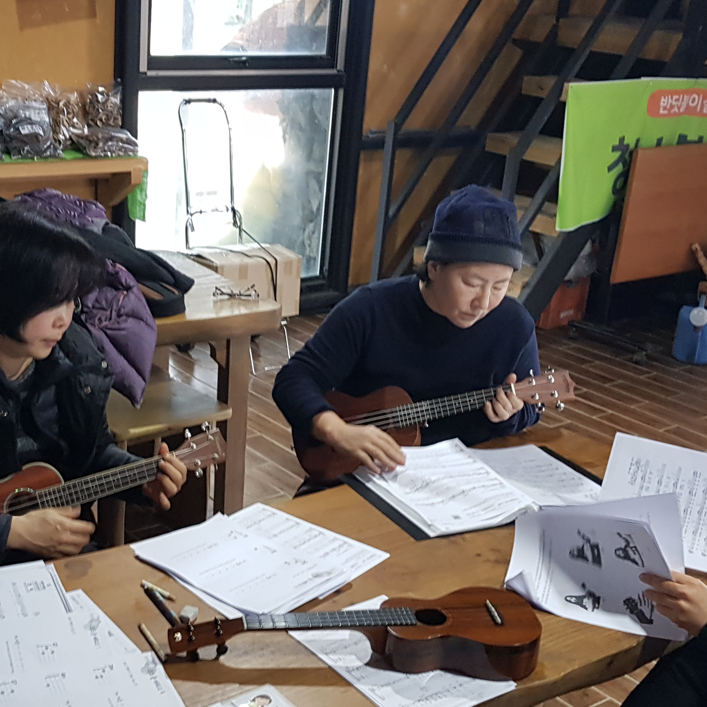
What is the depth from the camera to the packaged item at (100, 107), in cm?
491.9
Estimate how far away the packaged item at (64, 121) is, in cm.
484.3
